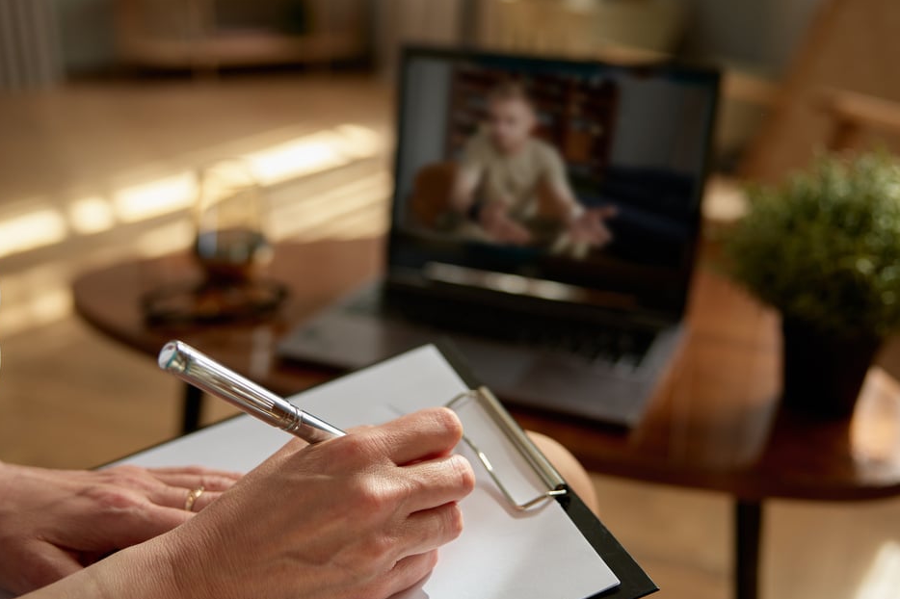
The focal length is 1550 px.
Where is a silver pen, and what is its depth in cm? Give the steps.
Position in the image: (243, 393)
Endpoints: (162, 351), (335, 437)
Span in the image = √((335 − 162)² + (437 − 351)²) = 193 px
True span ≈ 11.0 cm
Distance from the camera = focal length × true span ÷ span in the image = 1550 × 11.0 ÷ 193 = 88.3 cm
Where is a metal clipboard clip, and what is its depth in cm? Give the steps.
Position in the image: (516, 443)
Endpoints: (466, 391), (548, 498)
Span in the image = √((548 − 466)² + (498 − 391)²) = 135 px
True span ≈ 8.6 cm
Distance from the camera = focal length × true span ÷ span in the image = 1550 × 8.6 ÷ 135 = 98.7 cm
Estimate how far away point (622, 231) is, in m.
1.381
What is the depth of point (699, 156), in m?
1.349
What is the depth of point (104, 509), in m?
0.947
